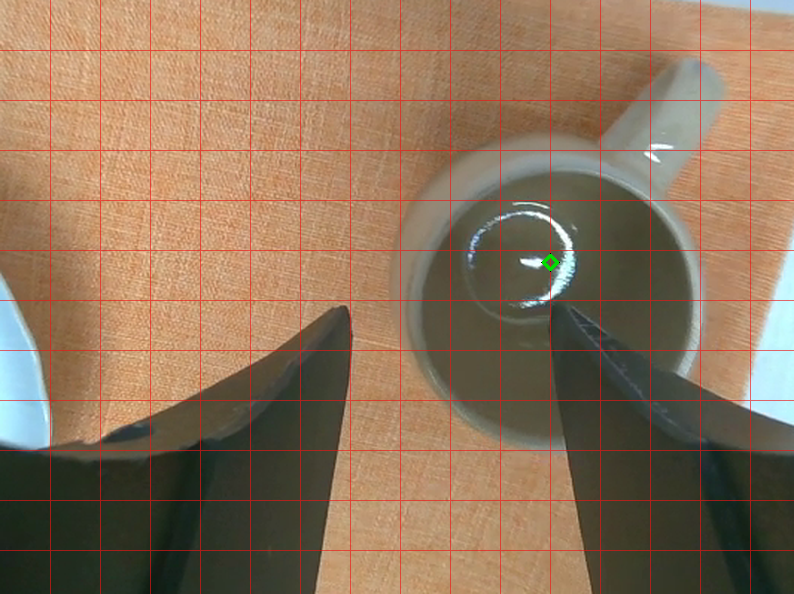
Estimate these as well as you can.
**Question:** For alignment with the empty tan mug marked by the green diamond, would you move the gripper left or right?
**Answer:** Right.

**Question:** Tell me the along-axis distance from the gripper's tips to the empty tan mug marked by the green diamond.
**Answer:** About 0.067m.

